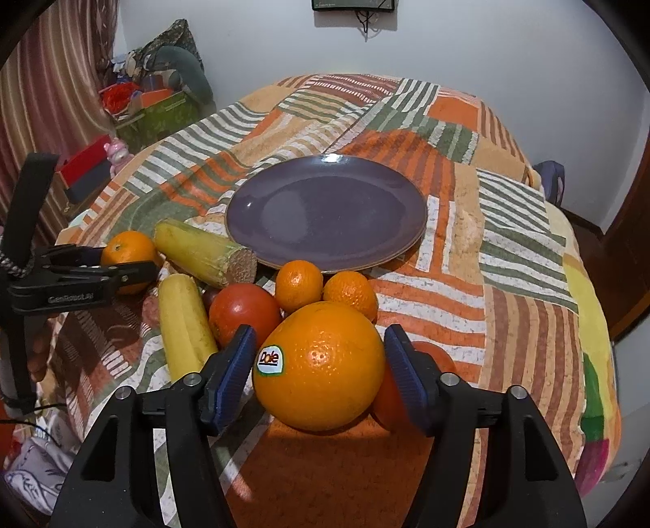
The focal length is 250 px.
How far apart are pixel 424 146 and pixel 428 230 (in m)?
0.221

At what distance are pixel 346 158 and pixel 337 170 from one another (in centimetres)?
2.3

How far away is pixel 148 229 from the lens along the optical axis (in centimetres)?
23.9

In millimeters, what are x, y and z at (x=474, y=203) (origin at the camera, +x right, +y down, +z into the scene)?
(179, -75, 240)

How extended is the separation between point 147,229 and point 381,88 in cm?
57.4

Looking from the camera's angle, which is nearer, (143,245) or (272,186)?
(143,245)

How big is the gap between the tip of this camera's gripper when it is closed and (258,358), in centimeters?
3.8

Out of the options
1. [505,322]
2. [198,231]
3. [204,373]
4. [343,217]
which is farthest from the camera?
[343,217]

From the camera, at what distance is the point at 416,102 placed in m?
0.438

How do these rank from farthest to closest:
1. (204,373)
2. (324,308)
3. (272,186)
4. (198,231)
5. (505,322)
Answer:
(272,186) → (198,231) → (505,322) → (324,308) → (204,373)

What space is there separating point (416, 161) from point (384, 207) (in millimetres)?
135

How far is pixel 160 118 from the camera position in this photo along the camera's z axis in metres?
1.027

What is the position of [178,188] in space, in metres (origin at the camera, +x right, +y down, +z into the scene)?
(-0.182, -0.105, 0.280)

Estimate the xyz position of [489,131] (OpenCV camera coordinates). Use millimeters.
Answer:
(378, -303, 395)

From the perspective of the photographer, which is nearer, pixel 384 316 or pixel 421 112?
pixel 384 316

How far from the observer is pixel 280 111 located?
0.427 meters

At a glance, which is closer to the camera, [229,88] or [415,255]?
[415,255]

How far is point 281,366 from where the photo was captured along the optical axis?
9.2 centimetres

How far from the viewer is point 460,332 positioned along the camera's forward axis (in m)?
0.149

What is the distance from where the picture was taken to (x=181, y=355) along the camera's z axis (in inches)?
4.41

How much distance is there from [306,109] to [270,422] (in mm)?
515

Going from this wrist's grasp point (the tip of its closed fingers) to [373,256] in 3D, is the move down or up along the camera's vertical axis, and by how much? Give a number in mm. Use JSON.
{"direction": "up", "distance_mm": 46}

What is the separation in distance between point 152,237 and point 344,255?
8.11 inches

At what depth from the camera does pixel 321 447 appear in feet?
0.334

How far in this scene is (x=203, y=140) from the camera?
368mm

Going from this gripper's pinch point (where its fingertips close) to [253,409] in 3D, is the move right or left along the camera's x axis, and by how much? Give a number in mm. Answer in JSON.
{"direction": "left", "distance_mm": 35}

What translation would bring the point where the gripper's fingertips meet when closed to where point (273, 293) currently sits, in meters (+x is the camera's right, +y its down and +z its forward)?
(-0.034, -0.019, 0.052)
